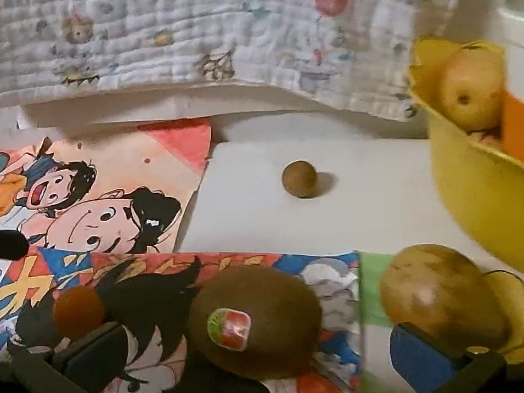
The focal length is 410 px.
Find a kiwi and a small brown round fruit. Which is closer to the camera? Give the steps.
Kiwi: at (255, 318), depth ≈ 18.0 cm
Small brown round fruit: at (298, 177), depth ≈ 30.5 cm
Comparison: 18.0 < 30.5
Closer to the camera: kiwi
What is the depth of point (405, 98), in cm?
30.7
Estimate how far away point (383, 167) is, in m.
0.326
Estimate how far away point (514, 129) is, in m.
0.202
